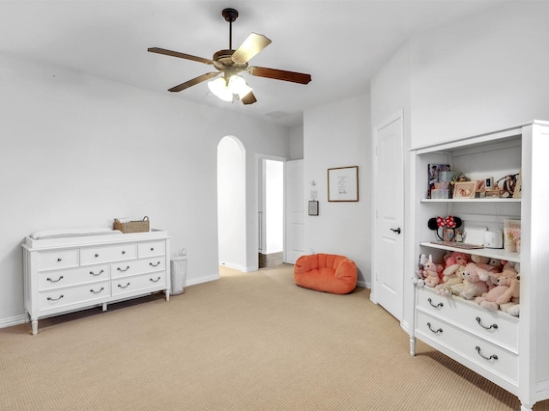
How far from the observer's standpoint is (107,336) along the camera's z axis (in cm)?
287

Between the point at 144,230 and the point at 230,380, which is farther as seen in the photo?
the point at 144,230

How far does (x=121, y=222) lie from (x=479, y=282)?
3378 mm

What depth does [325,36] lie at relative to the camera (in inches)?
112

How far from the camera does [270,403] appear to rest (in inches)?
74.9

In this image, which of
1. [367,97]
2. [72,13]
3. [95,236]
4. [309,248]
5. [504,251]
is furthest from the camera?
[309,248]

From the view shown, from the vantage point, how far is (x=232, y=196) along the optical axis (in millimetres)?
5763

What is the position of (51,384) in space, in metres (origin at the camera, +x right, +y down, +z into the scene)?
(-1.43, 1.15, 2.10)

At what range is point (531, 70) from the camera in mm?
2257

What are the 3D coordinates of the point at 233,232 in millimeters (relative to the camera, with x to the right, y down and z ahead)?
(-711, 461, 5713)

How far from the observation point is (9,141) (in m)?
3.11

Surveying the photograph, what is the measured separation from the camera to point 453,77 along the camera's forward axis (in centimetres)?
261

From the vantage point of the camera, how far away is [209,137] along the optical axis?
4781 mm

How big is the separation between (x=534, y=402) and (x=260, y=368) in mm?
1552

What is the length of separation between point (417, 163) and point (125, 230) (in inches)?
117

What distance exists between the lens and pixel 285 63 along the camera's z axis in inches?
132

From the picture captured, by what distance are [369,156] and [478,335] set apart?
9.21ft

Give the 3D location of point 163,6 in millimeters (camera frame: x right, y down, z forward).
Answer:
(-802, -1447, 2386)

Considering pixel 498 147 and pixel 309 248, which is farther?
pixel 309 248

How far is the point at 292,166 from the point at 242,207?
1.28m

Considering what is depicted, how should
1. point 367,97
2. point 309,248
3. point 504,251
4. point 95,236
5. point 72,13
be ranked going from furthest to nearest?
1. point 309,248
2. point 367,97
3. point 95,236
4. point 72,13
5. point 504,251

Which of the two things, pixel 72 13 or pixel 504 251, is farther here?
pixel 72 13

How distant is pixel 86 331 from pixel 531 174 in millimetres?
3524
